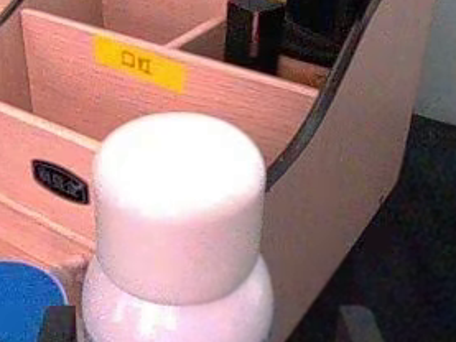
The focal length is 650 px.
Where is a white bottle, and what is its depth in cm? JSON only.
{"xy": [175, 290], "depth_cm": 12.7}
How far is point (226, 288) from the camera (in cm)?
13.0
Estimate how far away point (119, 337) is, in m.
0.13
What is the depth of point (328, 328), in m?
0.28
